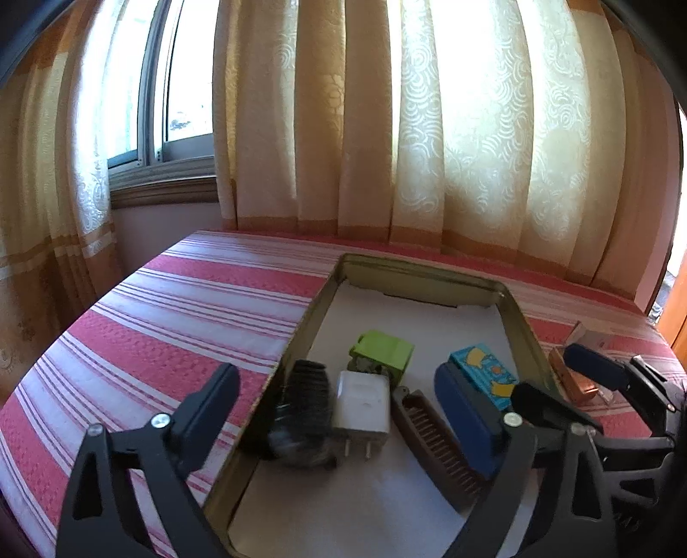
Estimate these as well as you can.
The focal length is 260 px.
Give me the depth of the white plug adapter at (363, 401). (in cm) 15.7
Estimate the distance from the camera to the brown comb at (438, 442). (in cm) 13.7
Depth to the teal block at (483, 376), please. (in cm) 16.4
Depth check: is the green block at (382, 352) in front of pixel (419, 215) from the camera's point of view? Yes or no? yes
